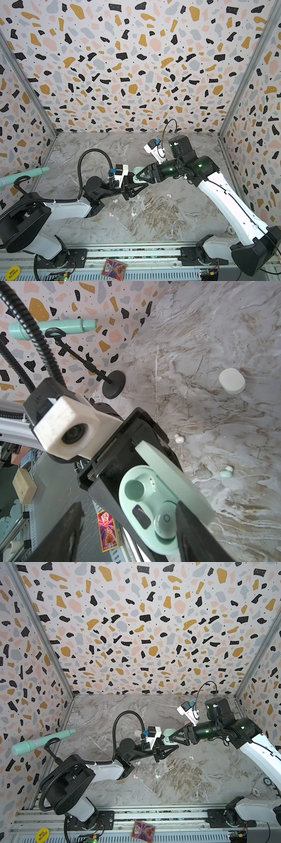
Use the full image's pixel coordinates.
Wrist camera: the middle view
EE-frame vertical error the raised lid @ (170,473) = up: 0.02m
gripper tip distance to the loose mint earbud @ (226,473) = 0.30m
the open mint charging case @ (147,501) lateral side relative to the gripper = right
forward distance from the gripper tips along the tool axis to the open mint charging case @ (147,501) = 0.02m
